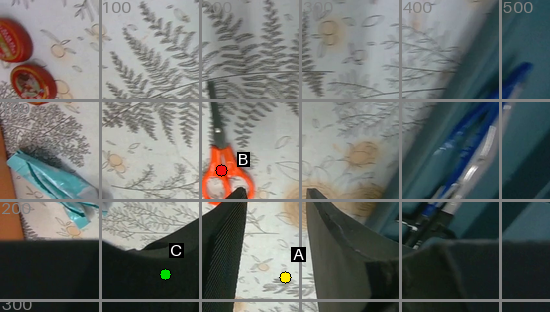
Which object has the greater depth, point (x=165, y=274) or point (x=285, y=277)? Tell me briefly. Point (x=285, y=277), I'd say.
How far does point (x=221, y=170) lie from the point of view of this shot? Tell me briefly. 8.1 inches, roughly.
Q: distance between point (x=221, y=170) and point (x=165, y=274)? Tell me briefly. Around 6.4 inches.
